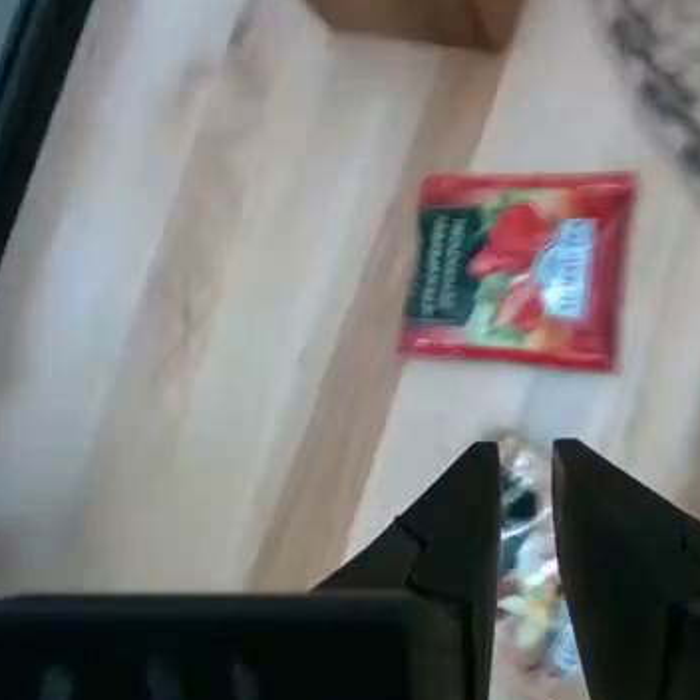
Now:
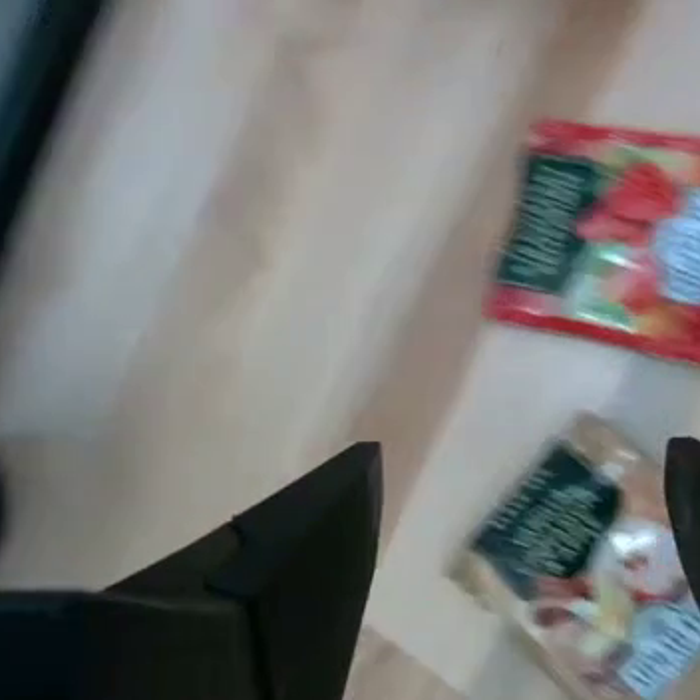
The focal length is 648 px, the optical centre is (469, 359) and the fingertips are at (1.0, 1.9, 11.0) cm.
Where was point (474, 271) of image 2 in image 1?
[389, 313]
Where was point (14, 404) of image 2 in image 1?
out of view
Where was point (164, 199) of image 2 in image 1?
[109, 285]
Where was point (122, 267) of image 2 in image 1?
[77, 352]
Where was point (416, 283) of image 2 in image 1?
[341, 329]
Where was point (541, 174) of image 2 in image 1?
[437, 222]
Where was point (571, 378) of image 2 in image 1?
[481, 397]
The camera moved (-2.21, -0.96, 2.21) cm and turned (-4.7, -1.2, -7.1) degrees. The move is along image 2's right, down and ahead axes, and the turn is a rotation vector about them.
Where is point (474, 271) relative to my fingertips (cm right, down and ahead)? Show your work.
In image 1: (389, 313)
Lens distortion: small
With the camera's turn undone = (389, 313) rotated by (4.7, 1.2, 7.1) degrees = (412, 251)
Disparity in x = 412 - 474 = -62 px
Pixels from centre = 412 - 469 = -57 px
Depth = (focal length * move right - pixels from centre * move ahead) / disparity = (648 * (-2.21) - (-57) * 2.21) / (-62) = (-1432.08 - (-125.97)) / (-62) = -1306.11 / (-62) = 21.1 cm
Right of the camera = (x - centre x) * depth / focal length = (474 - 469) * 21.1 / 648 = 0.2 cm
Down from the camera = (y - centre y) * depth / focal length = (271 - 359) * 21.1 / 648 = -2.9 cm
From the fingertips = (right, down, depth) - fingertips = (0.2, -2.9, 21.1) - (1.0, 1.9, 11.0) = (-0.8, -4.8, 10.1) cm
If I closed now, would that point be between the fingertips? no
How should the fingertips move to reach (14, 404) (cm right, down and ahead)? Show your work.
In image 1: out of view, so can't triangulate
Estimated depth ~ 26.7 cm
Right of the camera ~ -19.0 cm
Down from the camera ~ 1.9 cm
From the fingertips = (right, down, depth) - fingertips = (-19.0, 1.9, 26.7) - (1.0, 1.9, 11.0) = (-20.0, 0.0, 15.7) cm
If I closed now, would that point be between the fingertips? no
